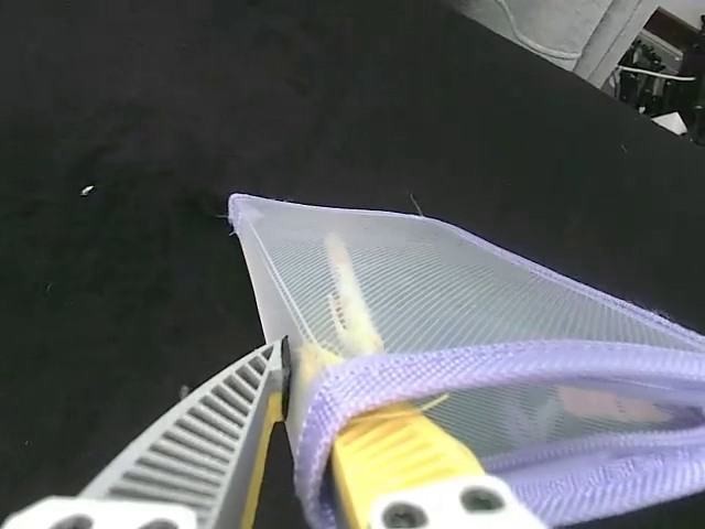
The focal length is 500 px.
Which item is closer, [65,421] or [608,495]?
[608,495]

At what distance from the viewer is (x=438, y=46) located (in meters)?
0.356

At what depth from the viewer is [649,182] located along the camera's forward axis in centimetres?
36.2

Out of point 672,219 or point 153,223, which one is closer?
point 153,223

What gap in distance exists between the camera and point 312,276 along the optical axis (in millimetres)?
214

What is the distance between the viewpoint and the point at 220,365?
26.1cm

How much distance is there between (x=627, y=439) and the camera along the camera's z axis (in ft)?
0.426

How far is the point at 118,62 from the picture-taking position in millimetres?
298

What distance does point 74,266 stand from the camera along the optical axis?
0.259 metres

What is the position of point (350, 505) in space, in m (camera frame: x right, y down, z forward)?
(0.002, 0.041, 0.084)

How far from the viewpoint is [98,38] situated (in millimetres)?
300

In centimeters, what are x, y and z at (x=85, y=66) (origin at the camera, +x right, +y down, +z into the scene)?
(-14.8, -11.2, 29.3)

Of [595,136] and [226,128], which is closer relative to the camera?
[226,128]

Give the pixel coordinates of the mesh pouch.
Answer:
[463, 299]

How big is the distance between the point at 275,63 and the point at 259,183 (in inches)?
3.37

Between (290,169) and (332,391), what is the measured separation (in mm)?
221

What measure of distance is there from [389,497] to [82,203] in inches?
9.90

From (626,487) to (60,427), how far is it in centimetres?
23.3
